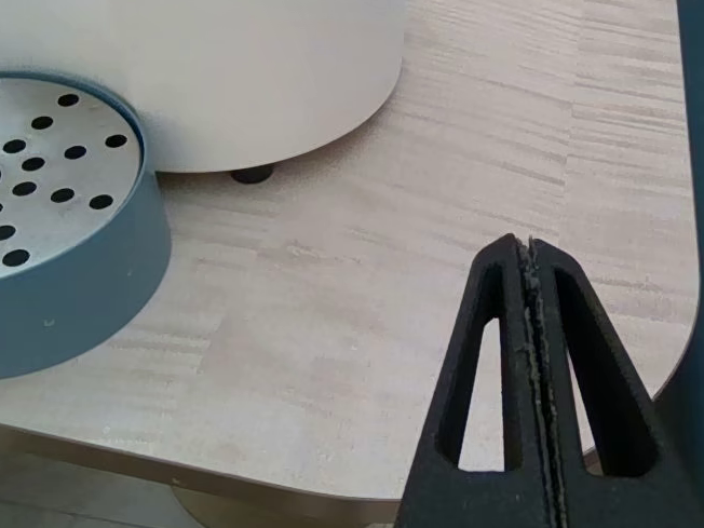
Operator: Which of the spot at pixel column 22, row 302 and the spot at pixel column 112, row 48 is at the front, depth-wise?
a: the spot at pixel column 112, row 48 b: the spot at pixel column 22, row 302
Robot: b
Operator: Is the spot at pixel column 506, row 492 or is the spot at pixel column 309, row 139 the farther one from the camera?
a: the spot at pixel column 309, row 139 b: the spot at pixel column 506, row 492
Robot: a
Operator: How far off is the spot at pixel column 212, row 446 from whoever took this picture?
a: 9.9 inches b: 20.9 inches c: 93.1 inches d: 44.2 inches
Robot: a
